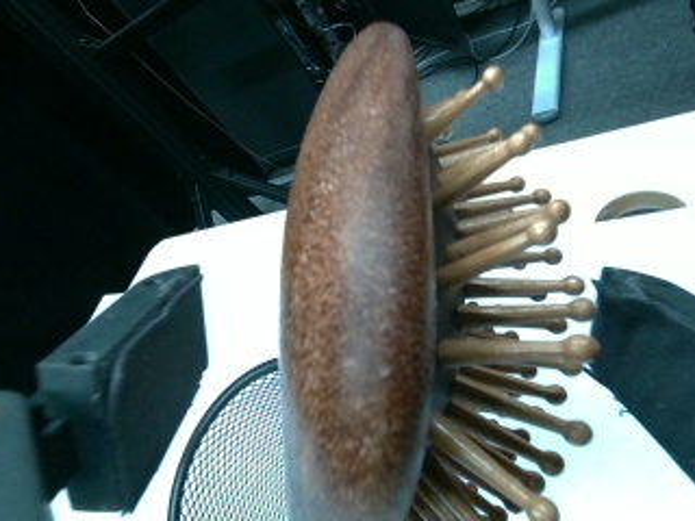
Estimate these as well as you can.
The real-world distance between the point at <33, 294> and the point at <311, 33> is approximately 1194 mm.
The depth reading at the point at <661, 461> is 185 mm.
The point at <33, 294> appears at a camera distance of 1176 mm.
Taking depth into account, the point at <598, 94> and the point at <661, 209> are 1127 mm apart.
